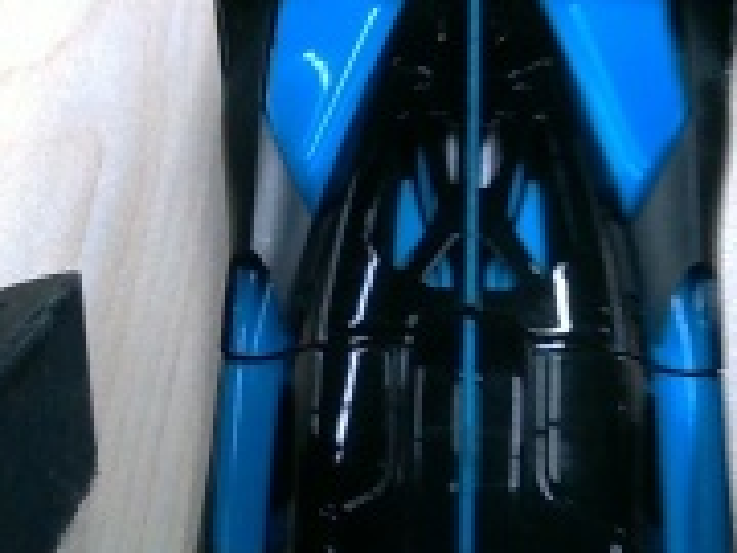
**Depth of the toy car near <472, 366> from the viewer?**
10.4 cm

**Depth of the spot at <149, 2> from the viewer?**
15.2 cm

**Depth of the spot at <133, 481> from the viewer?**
13.3 cm

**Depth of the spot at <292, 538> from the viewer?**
10.6 cm

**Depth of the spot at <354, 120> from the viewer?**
11.3 cm

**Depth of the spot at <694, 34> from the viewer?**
11.1 cm

